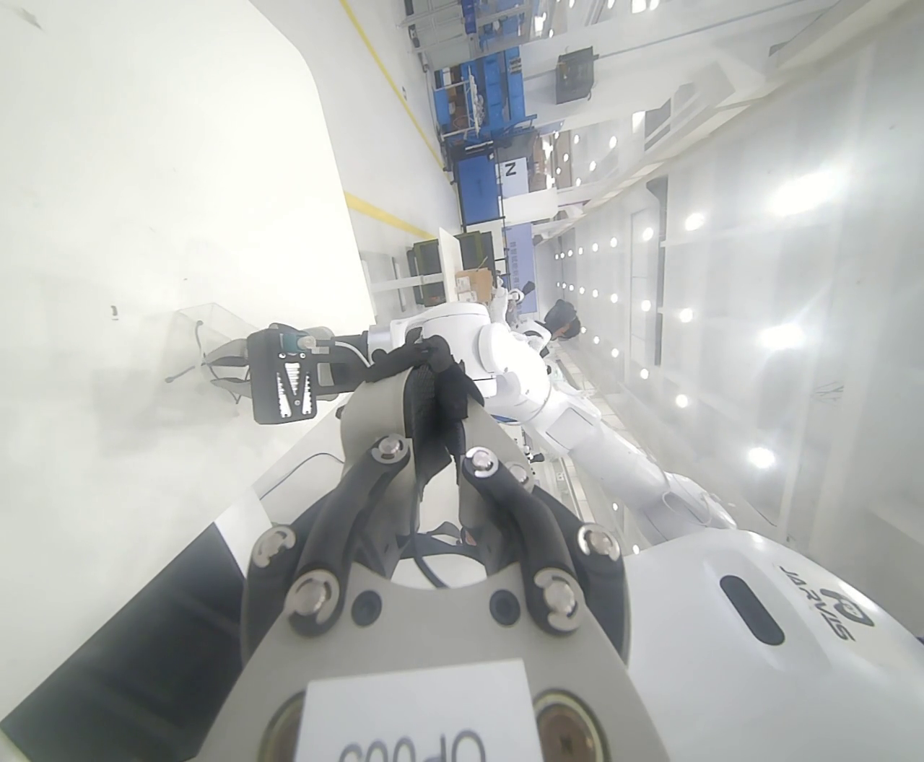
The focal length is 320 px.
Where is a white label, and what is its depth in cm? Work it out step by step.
Position in the image: (411, 722)
Edge pixels: (301, 710), (533, 710)
Apparent size = 533 - 301 = 232 px
Actual size: about 3.4 cm
Distance = focal length * actual size / apparent size = 320 * 3.4 / 232 = 4.7 cm
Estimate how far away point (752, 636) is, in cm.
30.7
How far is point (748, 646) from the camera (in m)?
0.302
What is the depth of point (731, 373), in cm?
445.6
